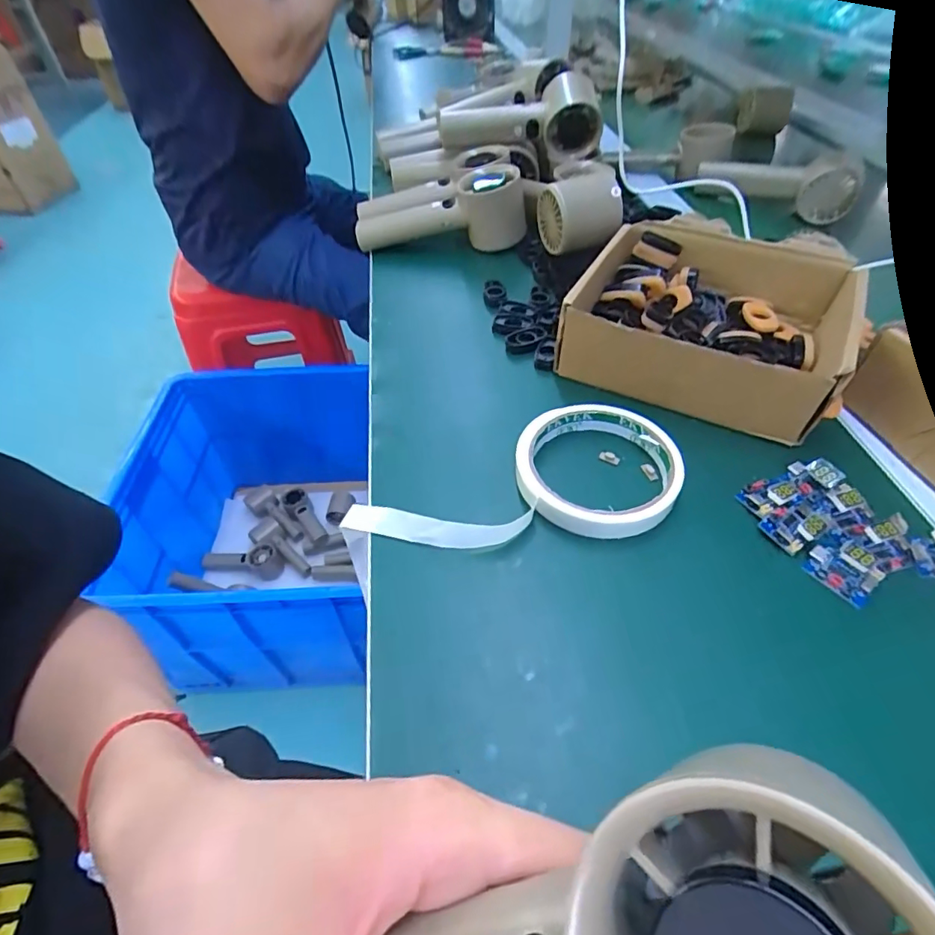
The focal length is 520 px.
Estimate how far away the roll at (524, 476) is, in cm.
29.7
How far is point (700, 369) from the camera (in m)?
0.334
